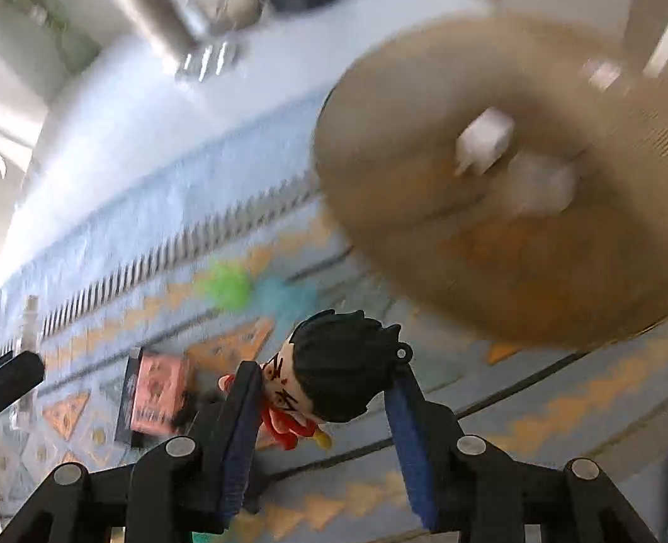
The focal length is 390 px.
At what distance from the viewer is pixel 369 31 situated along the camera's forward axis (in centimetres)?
39.0

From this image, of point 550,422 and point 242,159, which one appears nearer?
point 550,422

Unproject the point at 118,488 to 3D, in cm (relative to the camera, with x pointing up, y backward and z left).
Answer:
(-4.6, -6.4, 4.5)

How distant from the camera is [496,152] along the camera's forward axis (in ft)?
0.824

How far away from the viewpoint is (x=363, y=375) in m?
0.104

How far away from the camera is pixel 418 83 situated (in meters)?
0.272

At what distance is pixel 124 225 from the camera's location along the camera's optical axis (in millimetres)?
354

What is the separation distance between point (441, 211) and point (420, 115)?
0.275ft

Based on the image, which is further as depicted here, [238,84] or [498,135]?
[238,84]

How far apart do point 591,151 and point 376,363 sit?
26.4cm

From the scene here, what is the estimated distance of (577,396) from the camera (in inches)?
7.38

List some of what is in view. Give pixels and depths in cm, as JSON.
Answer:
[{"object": "figurine", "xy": [338, 375], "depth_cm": 10.4}, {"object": "basket", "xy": [568, 268], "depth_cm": 21.9}]

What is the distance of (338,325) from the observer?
0.373 feet

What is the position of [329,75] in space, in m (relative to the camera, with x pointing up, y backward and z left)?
(0.203, -0.367, 0.003)

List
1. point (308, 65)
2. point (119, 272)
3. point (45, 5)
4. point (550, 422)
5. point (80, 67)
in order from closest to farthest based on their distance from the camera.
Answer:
point (550, 422) < point (119, 272) < point (308, 65) < point (45, 5) < point (80, 67)

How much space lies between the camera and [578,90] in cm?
23.7

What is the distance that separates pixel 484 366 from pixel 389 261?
3.34 inches

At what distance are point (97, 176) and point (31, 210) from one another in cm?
16.7
